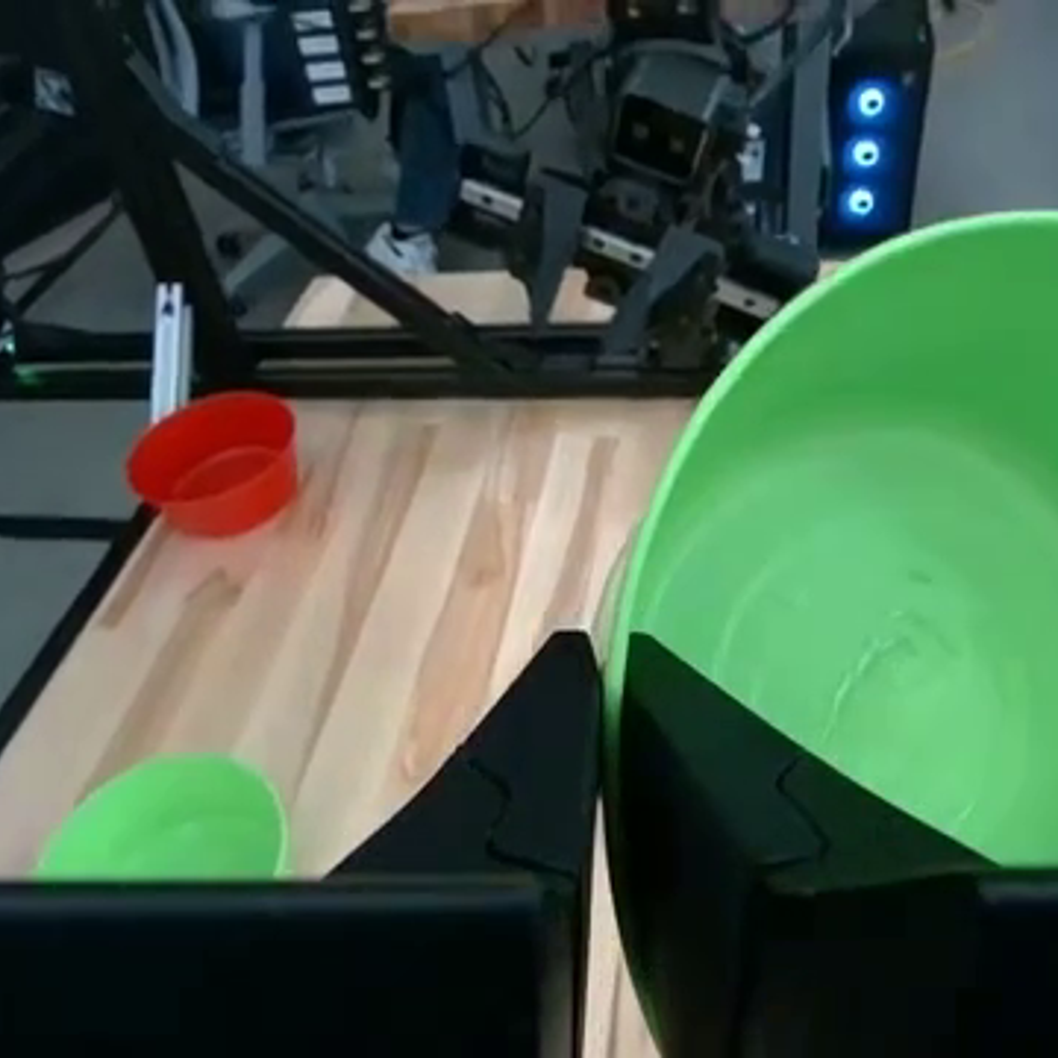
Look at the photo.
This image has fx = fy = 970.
which way must the red bowl at (216, 456) travel sideways to end up centred in the photo? right
Should the bright green round plastic bowl at (183, 821) be slid right or left to be centred horizontally, assuming the camera doesn't move? right
Quick one: the red bowl at (216, 456) narrower than 5cm? Yes or no? no
